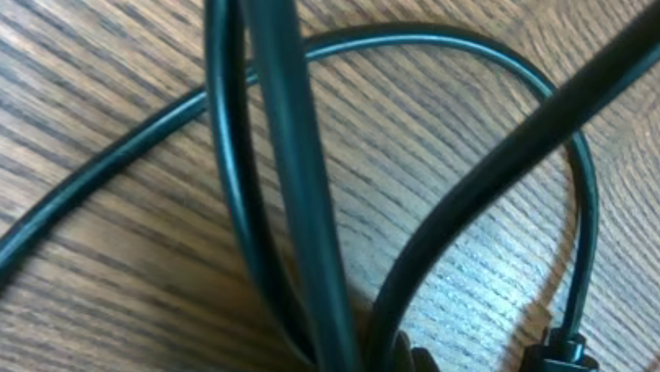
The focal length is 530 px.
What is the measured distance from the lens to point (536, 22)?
0.09 meters

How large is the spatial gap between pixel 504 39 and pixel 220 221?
5.6 centimetres

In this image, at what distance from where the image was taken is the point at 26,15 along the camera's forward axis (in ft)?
0.22

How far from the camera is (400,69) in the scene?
84 millimetres

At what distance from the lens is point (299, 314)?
0.09m

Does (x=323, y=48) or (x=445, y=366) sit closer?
(x=323, y=48)

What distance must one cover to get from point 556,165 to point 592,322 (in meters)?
0.04

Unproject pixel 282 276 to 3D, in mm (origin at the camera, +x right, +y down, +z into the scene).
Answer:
(-7, 14, 83)

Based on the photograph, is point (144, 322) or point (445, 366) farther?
point (445, 366)

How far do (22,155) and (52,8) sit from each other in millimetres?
19

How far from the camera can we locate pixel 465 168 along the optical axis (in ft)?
0.31

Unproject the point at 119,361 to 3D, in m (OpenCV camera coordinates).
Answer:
(-0.031, 0.026, 0.083)

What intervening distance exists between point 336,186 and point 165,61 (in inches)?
1.23

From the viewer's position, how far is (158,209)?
78 millimetres

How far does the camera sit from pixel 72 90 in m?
0.07

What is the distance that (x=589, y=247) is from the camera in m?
0.11

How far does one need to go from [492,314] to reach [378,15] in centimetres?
6.4

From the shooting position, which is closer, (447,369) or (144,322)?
(144,322)

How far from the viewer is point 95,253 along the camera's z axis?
0.254 feet

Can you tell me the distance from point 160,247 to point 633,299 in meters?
0.11

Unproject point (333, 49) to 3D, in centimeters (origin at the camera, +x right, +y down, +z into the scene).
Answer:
(0.1, -2.0, 7.8)
